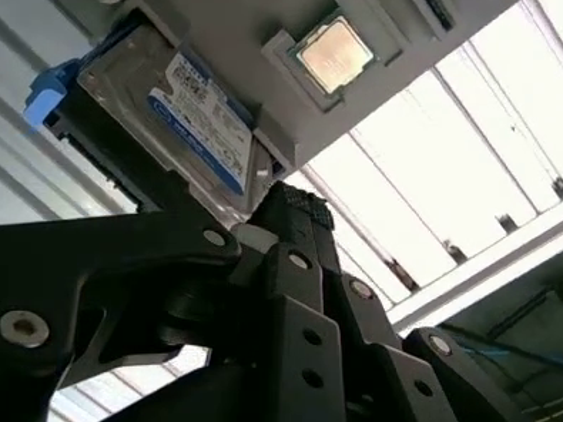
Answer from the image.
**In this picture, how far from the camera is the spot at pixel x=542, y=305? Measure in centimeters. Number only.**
140.4

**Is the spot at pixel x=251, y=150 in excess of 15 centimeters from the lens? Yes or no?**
Yes

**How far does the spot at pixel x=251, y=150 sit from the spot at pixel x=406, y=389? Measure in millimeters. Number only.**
225

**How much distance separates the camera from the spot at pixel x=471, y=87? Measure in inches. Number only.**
13.9

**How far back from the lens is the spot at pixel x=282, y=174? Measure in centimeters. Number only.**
33.0

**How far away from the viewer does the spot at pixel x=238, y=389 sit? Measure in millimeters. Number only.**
84

